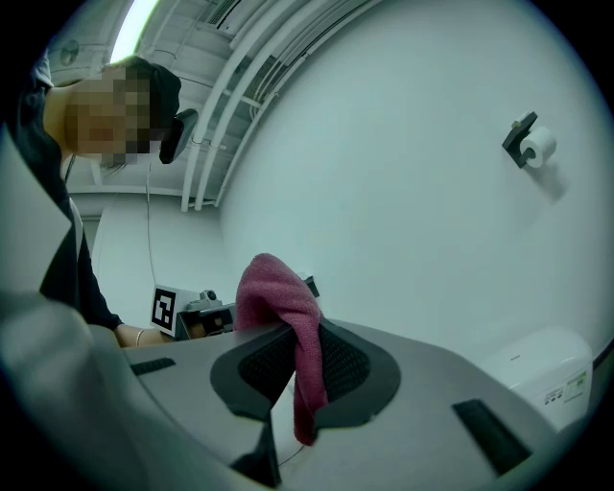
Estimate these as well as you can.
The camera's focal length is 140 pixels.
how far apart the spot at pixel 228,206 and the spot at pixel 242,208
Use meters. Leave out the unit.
0.4
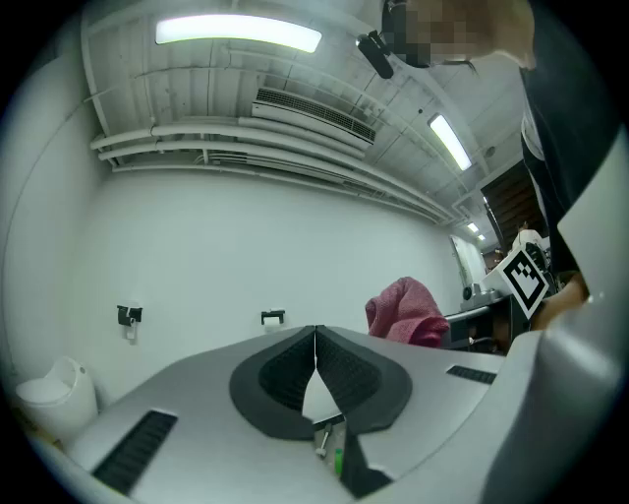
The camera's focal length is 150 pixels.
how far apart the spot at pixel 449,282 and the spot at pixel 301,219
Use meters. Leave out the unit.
3.2
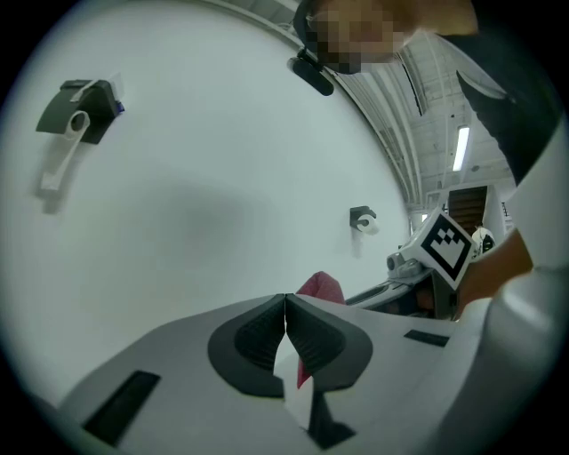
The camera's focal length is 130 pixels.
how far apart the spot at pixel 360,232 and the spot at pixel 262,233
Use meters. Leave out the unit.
0.7
